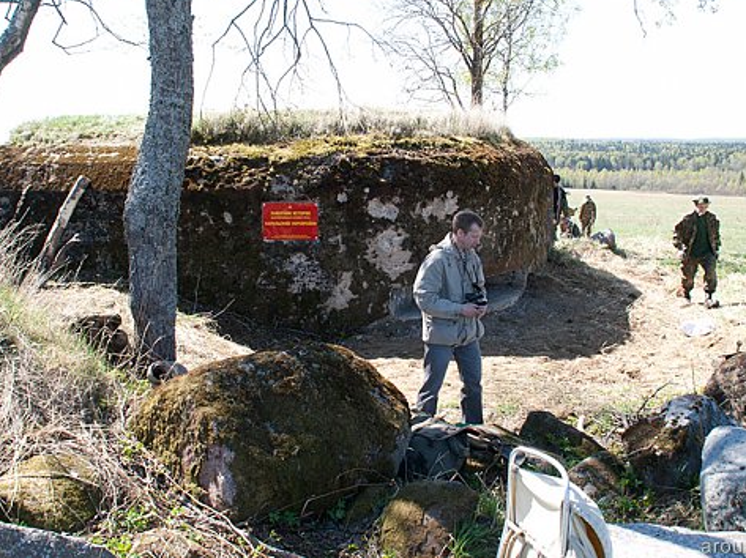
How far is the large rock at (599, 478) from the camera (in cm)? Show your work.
Edge pixels: (568, 471), (623, 471)
Real size ≈ 30.8 cm
Size in the image = 623 - 568 = 55 px
Focal length ≈ 730 px
Distance = focal length * real size / size in the image = 730 * 30.8 / 55 = 408.8 cm
